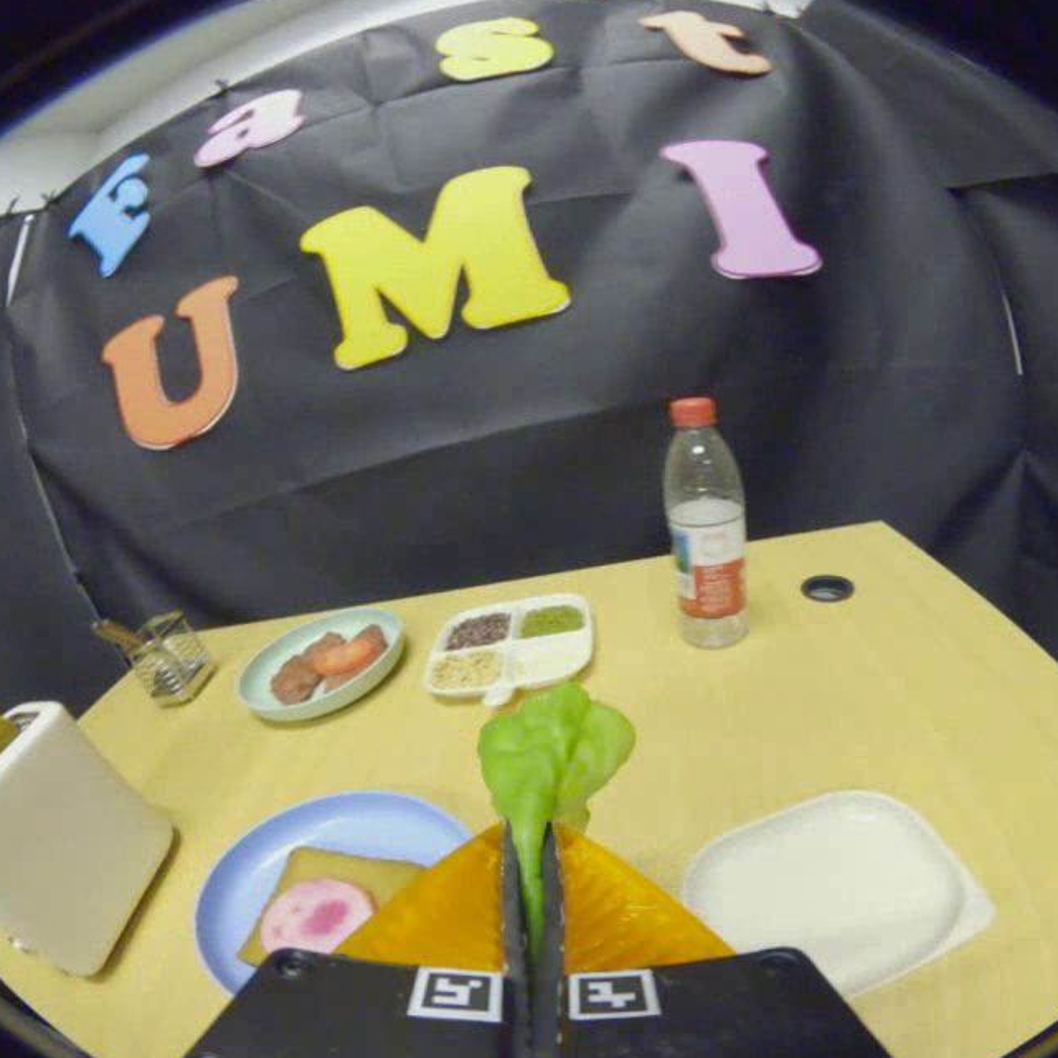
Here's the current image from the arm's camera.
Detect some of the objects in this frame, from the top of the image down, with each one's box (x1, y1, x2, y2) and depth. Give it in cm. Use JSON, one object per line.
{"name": "colorful foam letter", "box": [300, 165, 569, 370], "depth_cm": 57.7}
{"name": "colorful foam letter", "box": [101, 276, 239, 451], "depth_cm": 69.2}
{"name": "clear plastic bottle", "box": [664, 398, 748, 649], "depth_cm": 38.1}
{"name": "white divided tray", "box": [421, 594, 594, 705], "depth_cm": 46.5}
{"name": "wire basket", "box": [124, 612, 215, 706], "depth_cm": 53.4}
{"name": "blue plate", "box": [195, 791, 470, 994], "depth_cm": 29.8}
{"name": "white divided tray", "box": [682, 791, 995, 997], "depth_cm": 19.0}
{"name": "bread slice", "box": [236, 847, 424, 967], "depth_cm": 23.8}
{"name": "pink ham slice", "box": [259, 878, 375, 952], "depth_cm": 20.4}

